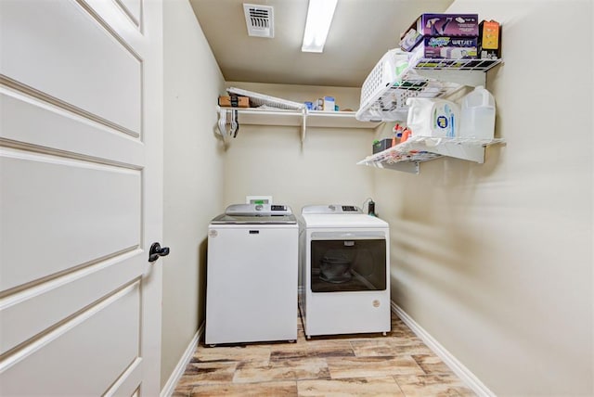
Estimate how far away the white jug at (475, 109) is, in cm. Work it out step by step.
Endpoints: (479, 86), (476, 139)
Physical size ≈ 28.1 cm
Size in pixels = √((479 − 476)² + (139 − 86)²) = 53 px
Focal length ≈ 230 px
Depth = focal length × physical size / size in pixels = 230 × 28.1 / 53 = 121.9 cm
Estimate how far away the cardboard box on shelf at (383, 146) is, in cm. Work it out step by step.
Endpoints: (372, 148), (392, 141)
Physical size ≈ 17.1 cm
Size in pixels = √((392 − 372)² + (148 − 141)²) = 21 px
Depth = focal length × physical size / size in pixels = 230 × 17.1 / 21 = 187.3 cm
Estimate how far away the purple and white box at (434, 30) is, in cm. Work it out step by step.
Endpoints: (401, 35), (478, 20)
Physical size ≈ 38.8 cm
Size in pixels = √((478 − 401)² + (35 − 20)²) = 78 px
Depth = focal length × physical size / size in pixels = 230 × 38.8 / 78 = 114.4 cm
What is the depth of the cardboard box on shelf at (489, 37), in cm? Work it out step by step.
Endpoints: (490, 20), (489, 58)
Physical size ≈ 19.7 cm
Size in pixels = √((490 − 489)² + (58 − 20)²) = 38 px
Depth = focal length × physical size / size in pixels = 230 × 19.7 / 38 = 119.2 cm
